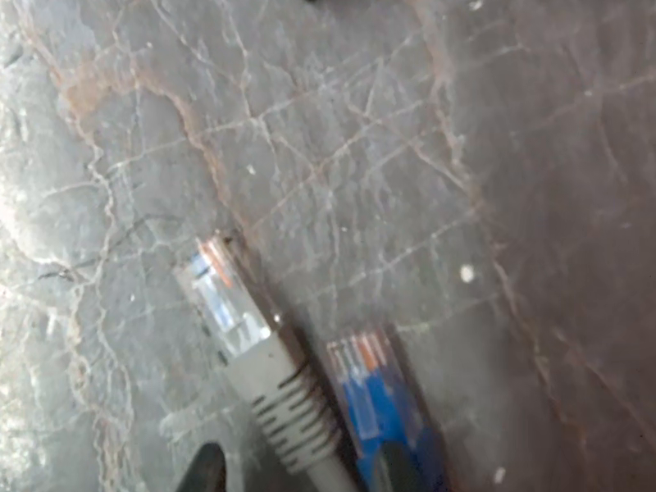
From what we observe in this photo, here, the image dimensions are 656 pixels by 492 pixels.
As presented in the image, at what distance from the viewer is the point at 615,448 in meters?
0.13

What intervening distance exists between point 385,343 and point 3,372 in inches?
2.97

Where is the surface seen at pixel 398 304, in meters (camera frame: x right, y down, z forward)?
(0.014, 0.011, 0.119)

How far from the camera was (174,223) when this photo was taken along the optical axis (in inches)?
4.40

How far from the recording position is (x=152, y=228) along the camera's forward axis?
11.1cm

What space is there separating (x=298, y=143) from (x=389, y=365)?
0.146ft

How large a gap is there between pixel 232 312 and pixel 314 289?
0.063ft

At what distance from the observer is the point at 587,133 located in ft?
0.40

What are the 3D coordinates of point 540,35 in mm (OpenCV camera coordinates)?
(46, -43, 119)

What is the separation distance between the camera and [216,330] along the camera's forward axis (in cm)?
10.6

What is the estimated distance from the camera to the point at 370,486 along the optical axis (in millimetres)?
102

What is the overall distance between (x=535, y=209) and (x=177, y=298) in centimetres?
7.7

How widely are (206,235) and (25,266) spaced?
3.7cm

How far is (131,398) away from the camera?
113 mm

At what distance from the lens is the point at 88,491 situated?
0.11 meters

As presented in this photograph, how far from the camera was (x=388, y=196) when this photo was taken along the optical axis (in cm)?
11.7

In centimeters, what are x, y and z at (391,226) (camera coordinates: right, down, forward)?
(1.3, -0.4, 11.8)

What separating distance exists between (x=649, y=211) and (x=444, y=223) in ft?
0.15
